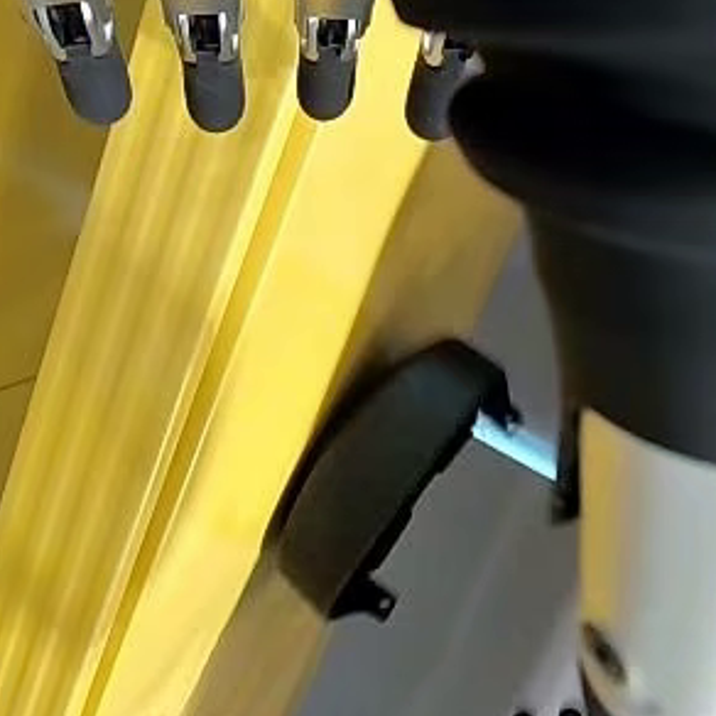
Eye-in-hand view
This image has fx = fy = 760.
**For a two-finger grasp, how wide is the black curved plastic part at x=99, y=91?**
12 millimeters

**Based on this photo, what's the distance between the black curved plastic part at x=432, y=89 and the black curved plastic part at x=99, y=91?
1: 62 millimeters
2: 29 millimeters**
1

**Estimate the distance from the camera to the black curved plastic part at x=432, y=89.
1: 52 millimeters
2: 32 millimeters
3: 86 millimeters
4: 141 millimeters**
4

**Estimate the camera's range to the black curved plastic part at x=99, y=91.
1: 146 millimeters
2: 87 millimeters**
1

